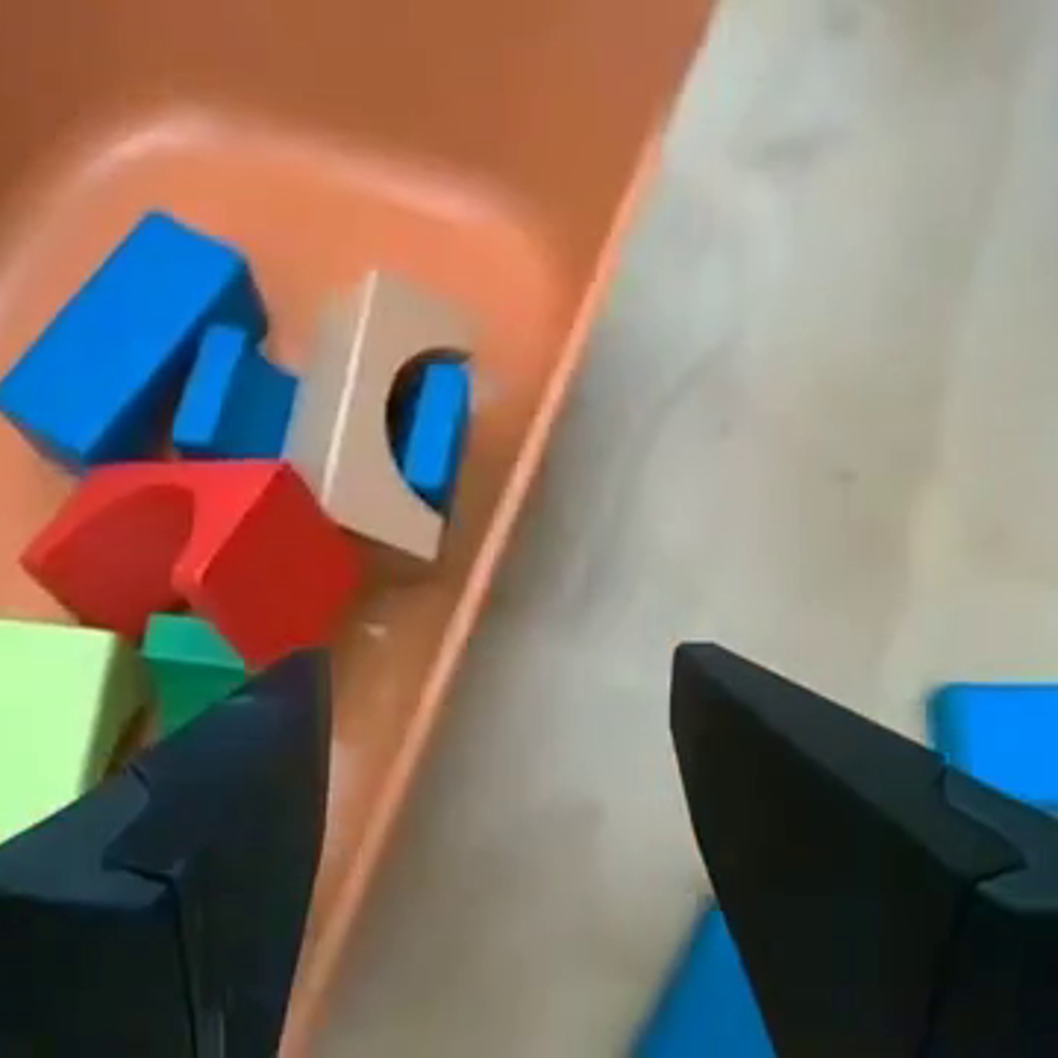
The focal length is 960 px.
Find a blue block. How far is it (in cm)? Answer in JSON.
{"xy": [92, 383], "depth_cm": 21.6}
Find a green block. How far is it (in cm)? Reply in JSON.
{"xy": [51, 686], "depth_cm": 19.1}
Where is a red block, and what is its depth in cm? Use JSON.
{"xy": [204, 533], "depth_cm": 17.0}
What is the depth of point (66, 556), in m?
0.202
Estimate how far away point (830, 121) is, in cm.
26.9
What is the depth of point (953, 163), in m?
0.261
